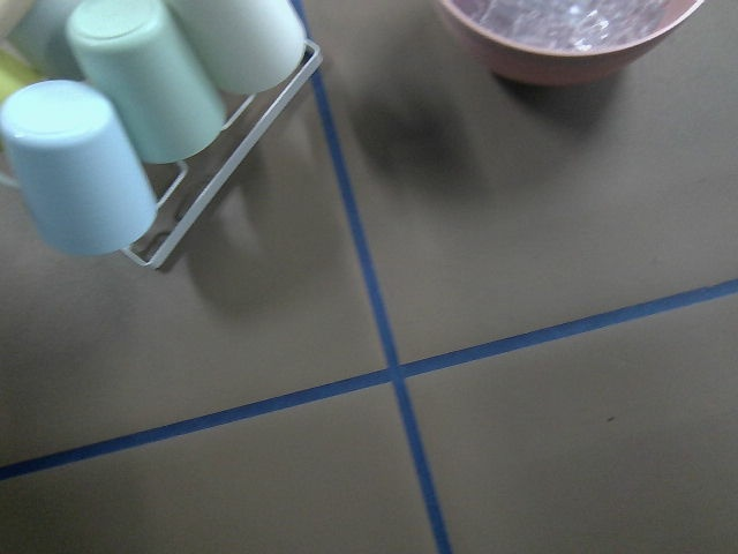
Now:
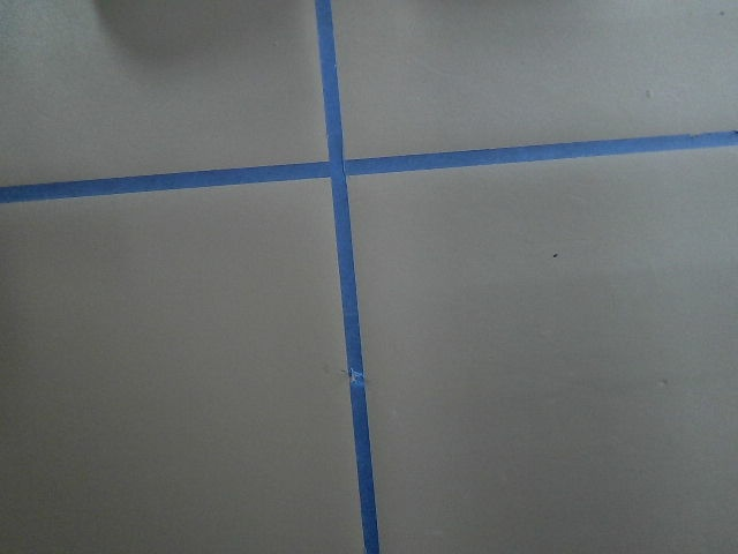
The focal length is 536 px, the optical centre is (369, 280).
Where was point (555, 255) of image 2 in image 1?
[611, 419]
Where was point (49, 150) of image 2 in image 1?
[168, 398]
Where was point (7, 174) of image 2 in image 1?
[138, 423]
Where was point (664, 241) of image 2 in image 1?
[714, 388]
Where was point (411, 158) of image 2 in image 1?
[456, 354]
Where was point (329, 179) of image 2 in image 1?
[390, 383]
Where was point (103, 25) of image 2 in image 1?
[202, 296]
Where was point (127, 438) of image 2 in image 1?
out of view
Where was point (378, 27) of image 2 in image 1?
[410, 254]
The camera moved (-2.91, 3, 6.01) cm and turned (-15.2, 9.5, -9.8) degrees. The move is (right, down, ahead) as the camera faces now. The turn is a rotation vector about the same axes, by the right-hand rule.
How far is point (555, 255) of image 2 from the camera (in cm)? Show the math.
Same point in image 1: (611, 419)
Lens distortion: small
Corrected for the turn = (611, 419) rotated by (15.2, -9.5, 9.8) degrees = (491, 299)
Disparity in x = 491 - 555 = -64 px
Pixels from centre = 491 - 369 = 122 px
Depth = (focal length · move right - pixels from centre · move ahead) / disparity = (536 · (-2.91) - 122 · 6.01) / (-64) = (-1559.76 - 733.22) / (-64) = -2292.98 / (-64) = 35.8 cm
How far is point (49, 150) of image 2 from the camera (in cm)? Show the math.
Same point in image 1: (168, 398)
Lens distortion: small
Corrected for the turn = (168, 398) rotated by (15.2, -9.5, 9.8) degrees = (56, 212)
Disparity in y = 212 - 150 = 62 px
Pixels from centre = 212 - 280 = -68 px
Depth = (focal length · move down - pixels from centre · move ahead) / disparity = (536 · 3 - (-68) · 6.01) / 62 = (1608 - (-408.68)) / 62 = 2016.68 / 62 = 32.5 cm
